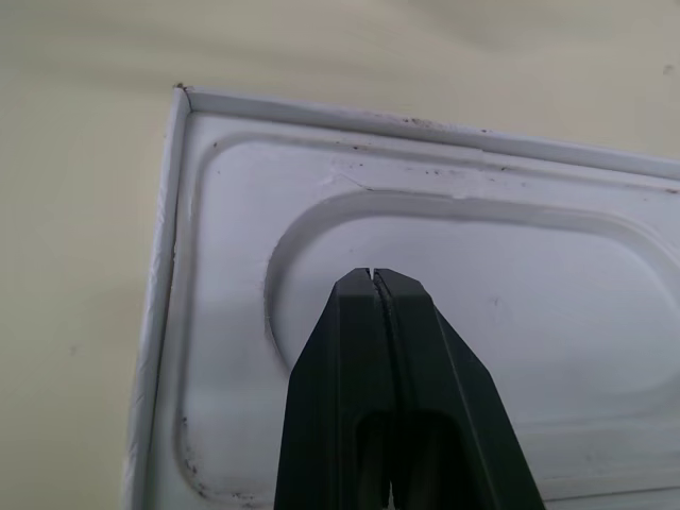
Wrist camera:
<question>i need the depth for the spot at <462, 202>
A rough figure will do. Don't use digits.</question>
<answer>twelve centimetres</answer>
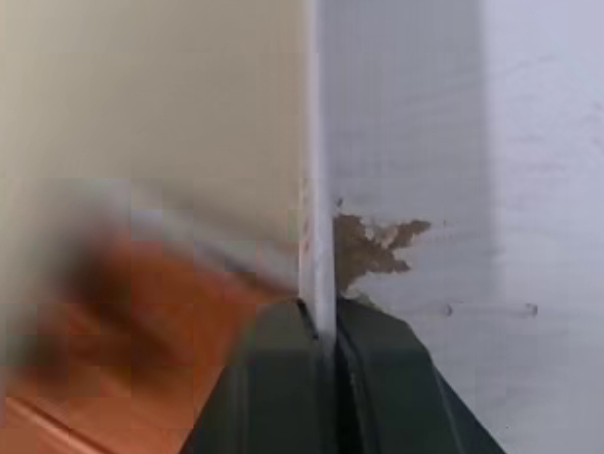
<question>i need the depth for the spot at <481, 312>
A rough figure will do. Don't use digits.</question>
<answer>twelve centimetres</answer>
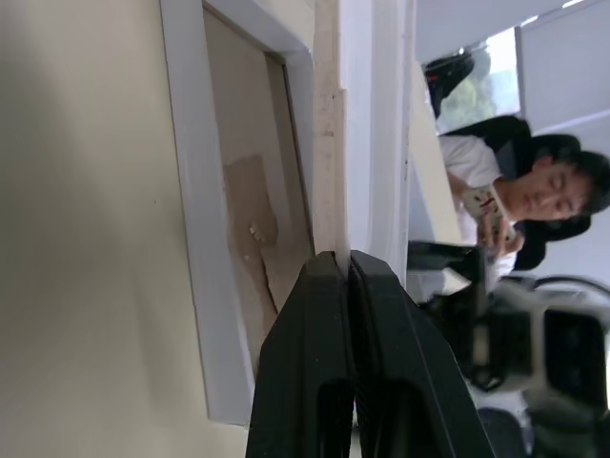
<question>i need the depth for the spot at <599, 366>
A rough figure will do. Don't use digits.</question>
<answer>seventeen centimetres</answer>
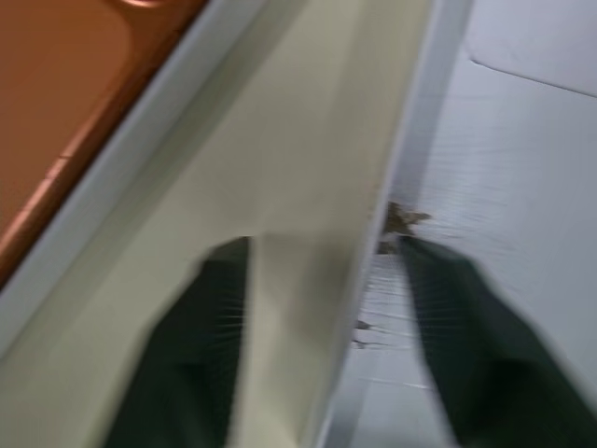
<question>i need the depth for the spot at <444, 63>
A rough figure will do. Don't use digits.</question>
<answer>eleven centimetres</answer>
